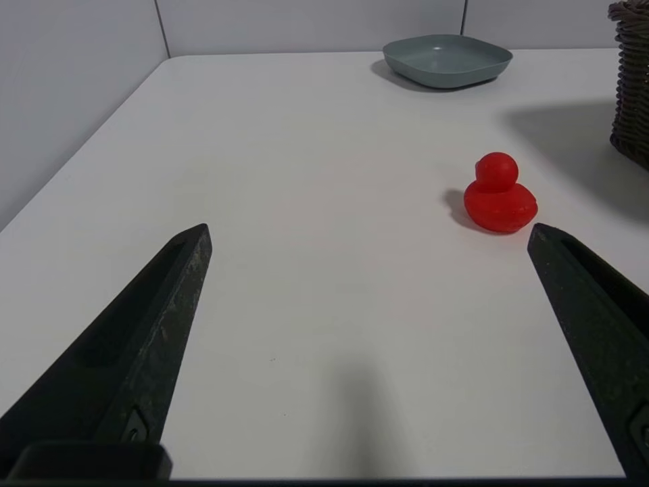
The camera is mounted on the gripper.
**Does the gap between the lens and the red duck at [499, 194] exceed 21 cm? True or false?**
true

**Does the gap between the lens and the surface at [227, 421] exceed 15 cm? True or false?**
true

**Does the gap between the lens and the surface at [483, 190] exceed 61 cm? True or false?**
false

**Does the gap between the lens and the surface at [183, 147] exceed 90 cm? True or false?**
false

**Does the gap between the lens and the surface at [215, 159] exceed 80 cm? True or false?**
false

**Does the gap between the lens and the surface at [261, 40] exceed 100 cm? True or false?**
false

